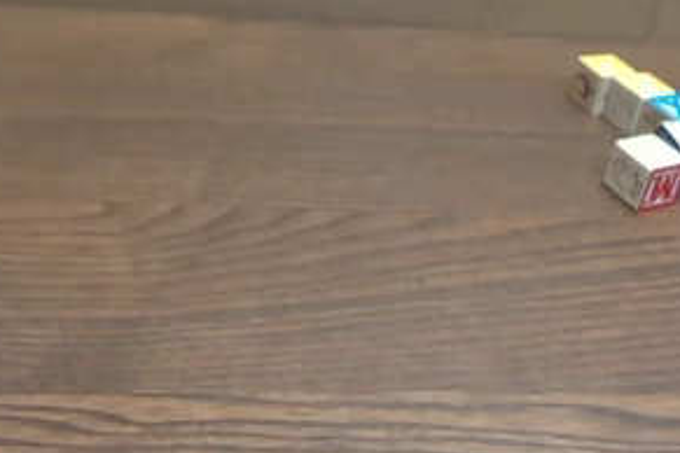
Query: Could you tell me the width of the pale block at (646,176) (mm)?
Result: In reality, the pale block at (646,176) is 43 millimeters wide.
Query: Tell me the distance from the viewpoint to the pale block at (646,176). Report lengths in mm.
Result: In this image, the depth of the pale block at (646,176) is roughly 418 millimeters.
